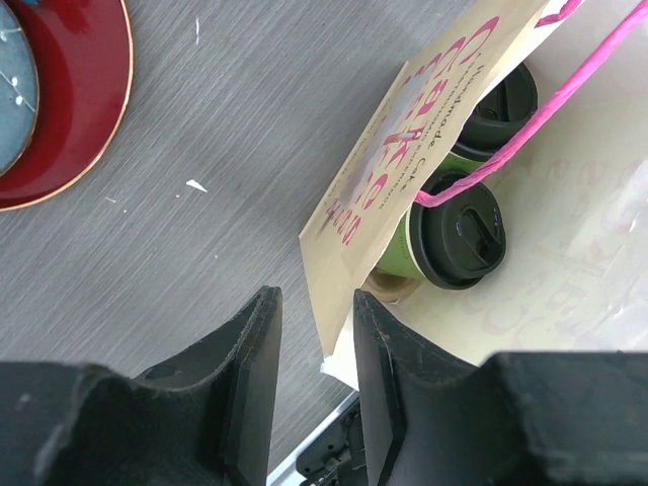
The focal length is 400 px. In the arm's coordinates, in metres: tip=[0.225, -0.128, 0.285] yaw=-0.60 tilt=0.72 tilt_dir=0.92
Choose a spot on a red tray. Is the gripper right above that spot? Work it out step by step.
Red tray: pixel (79, 37)
Where the gripper would land: (306, 221)
Gap right in the picture ≈ -0.210 m
Gap up in the picture ≈ 0.175 m
Picture right, in the arm's axes = (cos(yaw), sin(yaw)) = (cos(-0.60), sin(-0.60)) = (0.825, -0.565)
Picture up, in the arm's axes = (-sin(yaw), cos(yaw)) = (0.565, 0.825)
Move = gap right · picture right + gap up · picture up = -0.210 · (0.825, -0.565) + 0.175 · (0.565, 0.825) = (-0.074, 0.263) m
Goal = tip + move = (0.225, -0.128) + (-0.074, 0.263) = (0.151, 0.135) m
Length of the move = √((-0.074)² + 0.263²) = 0.273 m
Lined up (within 0.02 m)? 0.273 ≥ 0.02, so no
